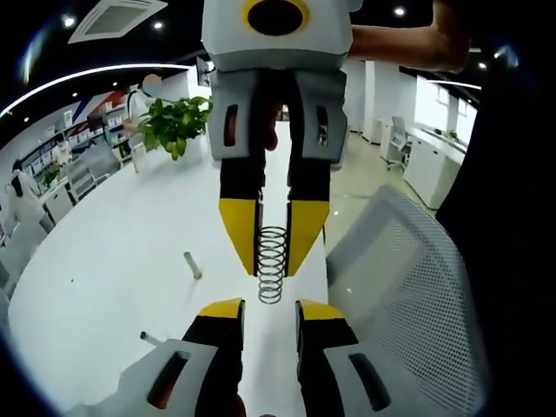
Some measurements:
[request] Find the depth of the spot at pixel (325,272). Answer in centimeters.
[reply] 29 cm
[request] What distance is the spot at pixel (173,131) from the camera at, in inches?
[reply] 22 in
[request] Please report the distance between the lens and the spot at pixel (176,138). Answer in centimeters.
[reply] 59 cm
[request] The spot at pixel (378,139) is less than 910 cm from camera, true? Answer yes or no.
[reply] Yes
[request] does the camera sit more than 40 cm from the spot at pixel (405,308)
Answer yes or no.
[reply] No
